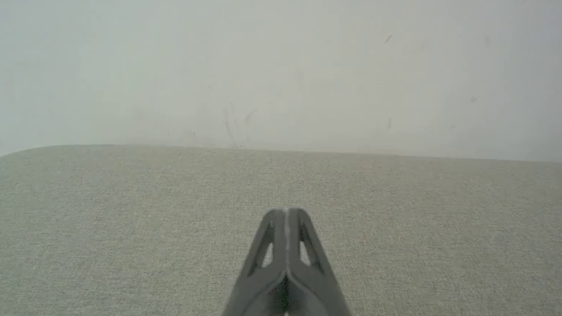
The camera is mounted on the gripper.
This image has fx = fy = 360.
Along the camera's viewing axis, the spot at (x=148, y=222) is 32.7 cm out.
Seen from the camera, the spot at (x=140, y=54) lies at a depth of 56.6 cm.
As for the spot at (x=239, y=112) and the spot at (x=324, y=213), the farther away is the spot at (x=239, y=112).
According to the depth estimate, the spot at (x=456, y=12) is 52.1 cm from the camera.
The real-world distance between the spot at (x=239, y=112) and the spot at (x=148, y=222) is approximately 31.0 cm.
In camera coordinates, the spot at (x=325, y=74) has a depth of 56.9 cm.
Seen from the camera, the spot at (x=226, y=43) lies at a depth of 55.4 cm.
